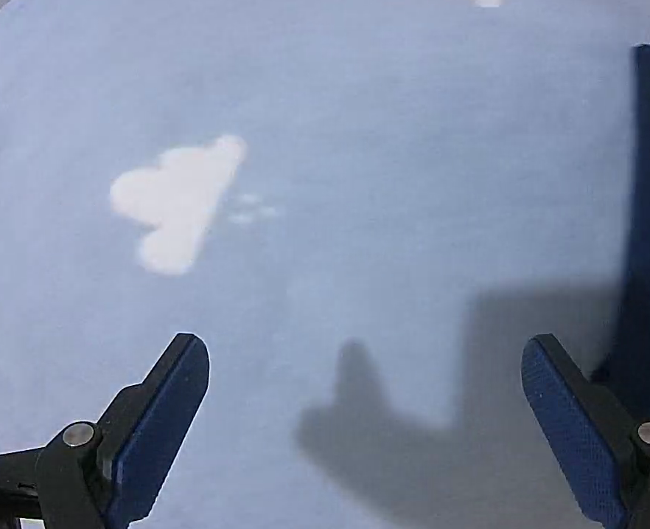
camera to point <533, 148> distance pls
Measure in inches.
I'd say 9.4 inches.

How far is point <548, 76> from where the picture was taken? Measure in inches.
Roughly 10.2 inches.

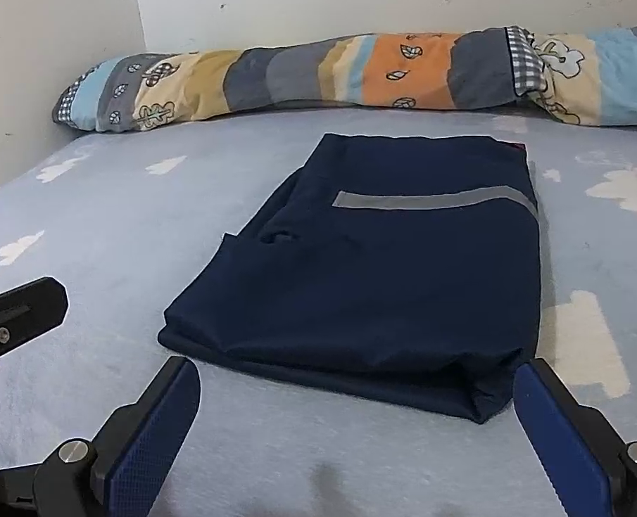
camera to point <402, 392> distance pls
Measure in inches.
I'd say 9.9 inches.

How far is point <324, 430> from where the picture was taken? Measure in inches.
Roughly 9.8 inches.

